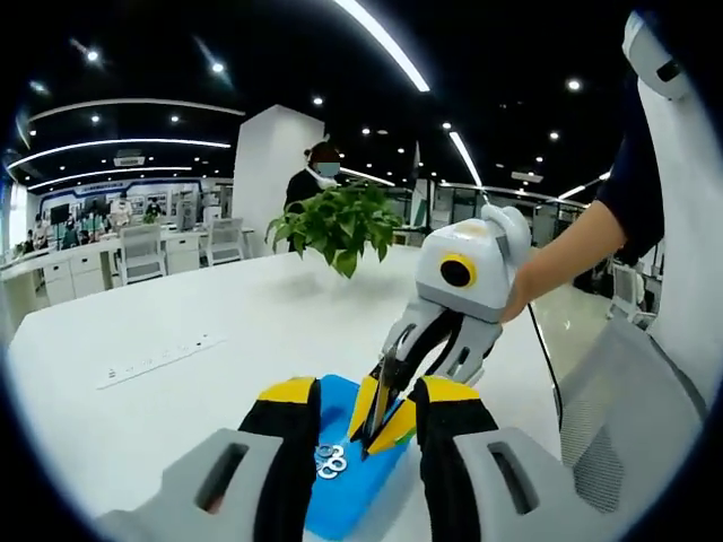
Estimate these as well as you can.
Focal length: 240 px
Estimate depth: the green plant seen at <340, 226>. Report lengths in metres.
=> Approx. 0.591 metres
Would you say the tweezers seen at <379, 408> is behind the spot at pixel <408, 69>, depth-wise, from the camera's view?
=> No
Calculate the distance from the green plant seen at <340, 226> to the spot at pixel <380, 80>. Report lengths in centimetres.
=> Approx. 310.4 centimetres
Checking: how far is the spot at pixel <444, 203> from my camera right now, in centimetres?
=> Approx. 525.2 centimetres
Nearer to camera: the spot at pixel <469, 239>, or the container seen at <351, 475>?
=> The spot at pixel <469, 239>
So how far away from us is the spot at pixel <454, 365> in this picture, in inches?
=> Approx. 6.0 inches
